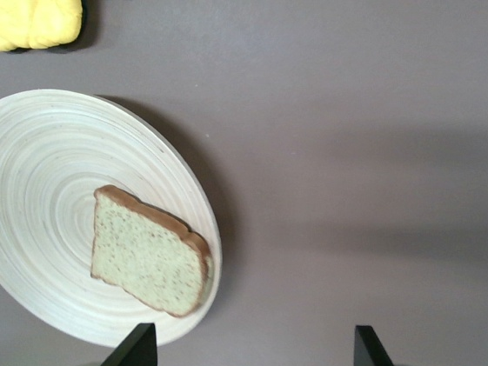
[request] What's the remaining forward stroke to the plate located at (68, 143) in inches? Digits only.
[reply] 7.5
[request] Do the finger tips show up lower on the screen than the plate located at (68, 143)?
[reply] yes
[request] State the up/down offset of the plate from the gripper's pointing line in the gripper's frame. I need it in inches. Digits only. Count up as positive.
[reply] +4.2
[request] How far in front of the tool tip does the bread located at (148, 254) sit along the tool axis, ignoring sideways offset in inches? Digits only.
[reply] 7.5
